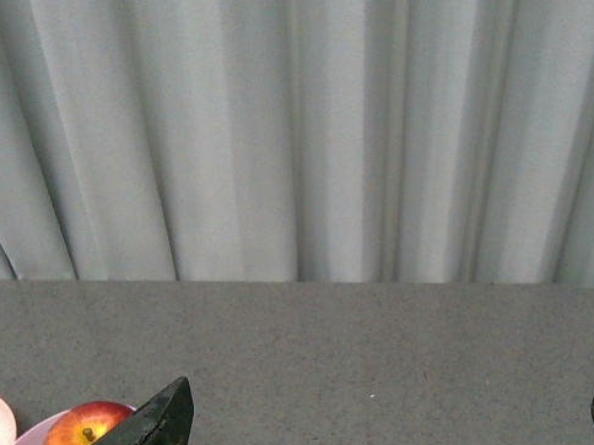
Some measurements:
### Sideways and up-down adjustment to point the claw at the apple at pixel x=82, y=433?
The end effector points straight at the apple at pixel x=82, y=433 after shifting 18.6 centimetres left and 18.7 centimetres down.

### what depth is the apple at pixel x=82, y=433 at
By my estimate, the apple at pixel x=82, y=433 is 33.2 centimetres from the camera.

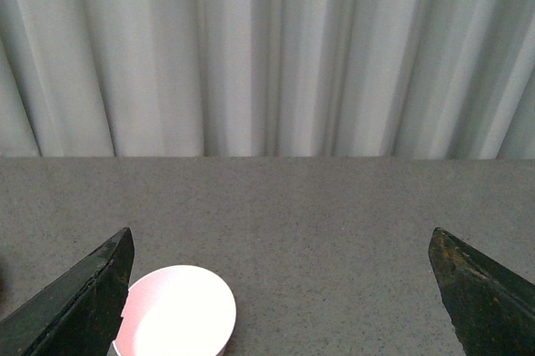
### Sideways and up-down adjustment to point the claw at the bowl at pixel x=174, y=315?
The end effector points straight at the bowl at pixel x=174, y=315 after shifting 8.7 centimetres left and 28.8 centimetres down.

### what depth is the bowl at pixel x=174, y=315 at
By my estimate, the bowl at pixel x=174, y=315 is 40.4 centimetres from the camera.

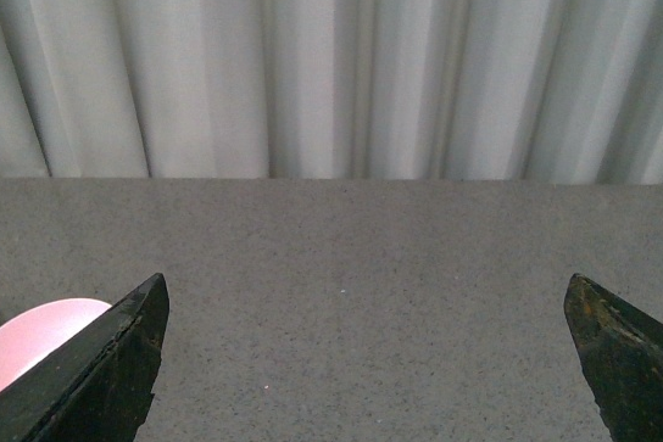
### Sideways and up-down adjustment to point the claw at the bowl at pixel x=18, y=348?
The end effector points straight at the bowl at pixel x=18, y=348 after shifting 25.7 centimetres left and 25.4 centimetres down.

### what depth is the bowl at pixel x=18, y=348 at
By my estimate, the bowl at pixel x=18, y=348 is 40.0 centimetres from the camera.

